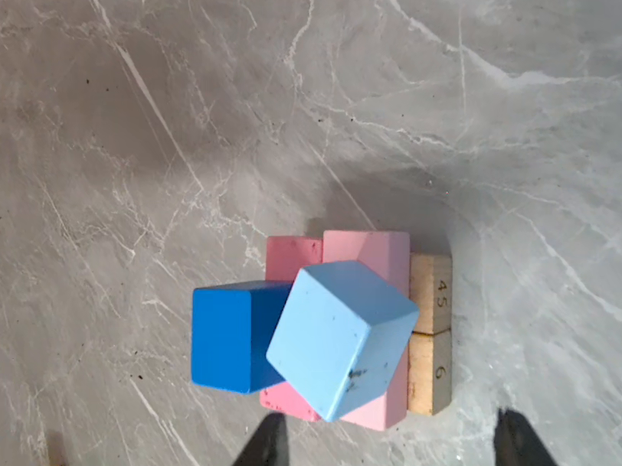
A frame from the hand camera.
How far back from the lens is the light-blue cube seen at (338,337)? Tell me briefly.
Answer:
I'd say 15.1 cm.
Camera distance of pixel (588,88)? Tell me briefly.
Answer:
Around 15.4 cm.
Range to pixel (474,171)? Tell me briefly.
Answer:
18.3 cm.
How much is the distance from pixel (474,171) to pixel (574,142)? Tell me briefly.
Answer:
Close to 3.7 cm.
Depth-wise, which is further back, pixel (437,235) or pixel (574,142)? Tell me briefly.
Answer:
Pixel (437,235).
pixel (528,240) vs pixel (171,92), which is further away
Tell me briefly.
Answer:
Probably pixel (171,92).
I'd like the distance from the camera to pixel (435,88). Tell me briefly.
Answer:
It's 19.3 cm away.
